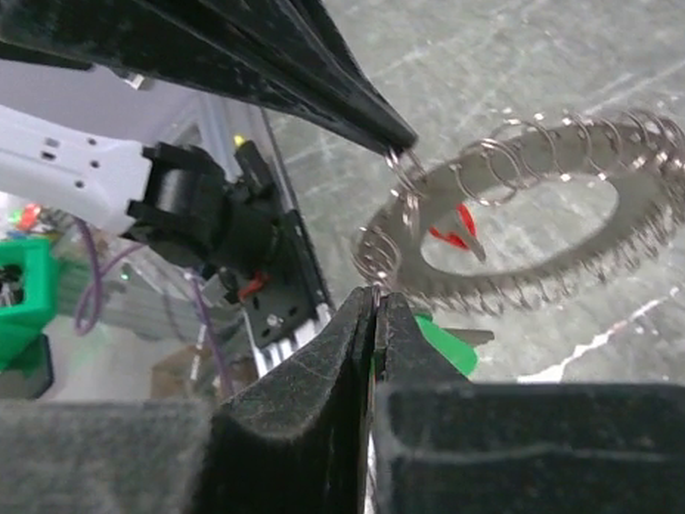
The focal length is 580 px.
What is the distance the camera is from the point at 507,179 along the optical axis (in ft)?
0.625

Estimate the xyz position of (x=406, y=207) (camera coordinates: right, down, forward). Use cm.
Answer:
(2.3, -1.8, 20.8)

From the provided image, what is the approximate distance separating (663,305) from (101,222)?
0.396m

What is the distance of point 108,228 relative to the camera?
18.25 inches

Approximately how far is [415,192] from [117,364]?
58.8cm

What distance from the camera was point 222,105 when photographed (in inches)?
28.29

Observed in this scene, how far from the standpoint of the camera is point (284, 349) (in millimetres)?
523

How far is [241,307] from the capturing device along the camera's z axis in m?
0.578

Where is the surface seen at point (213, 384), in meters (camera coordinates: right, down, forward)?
(-0.122, 0.122, 0.576)

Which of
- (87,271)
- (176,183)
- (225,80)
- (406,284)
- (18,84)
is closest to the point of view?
(225,80)

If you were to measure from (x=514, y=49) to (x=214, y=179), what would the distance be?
0.270 metres

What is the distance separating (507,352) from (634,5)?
0.898 ft

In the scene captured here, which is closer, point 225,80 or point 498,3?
point 225,80

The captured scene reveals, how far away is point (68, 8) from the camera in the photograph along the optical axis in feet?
0.419

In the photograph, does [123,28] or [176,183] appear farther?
[176,183]

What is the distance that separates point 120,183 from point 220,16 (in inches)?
12.61

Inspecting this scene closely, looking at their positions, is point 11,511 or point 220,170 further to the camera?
point 220,170

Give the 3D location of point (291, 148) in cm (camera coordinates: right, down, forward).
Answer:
(-5.2, -11.4, 61.2)

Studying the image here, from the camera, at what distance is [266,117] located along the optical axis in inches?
25.96

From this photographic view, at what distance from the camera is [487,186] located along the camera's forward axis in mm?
195

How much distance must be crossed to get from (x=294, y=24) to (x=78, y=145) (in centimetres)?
32.5

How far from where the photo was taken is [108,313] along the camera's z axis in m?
0.744

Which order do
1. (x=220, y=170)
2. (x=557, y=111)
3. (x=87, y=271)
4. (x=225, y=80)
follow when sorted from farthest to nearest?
(x=87, y=271)
(x=220, y=170)
(x=557, y=111)
(x=225, y=80)
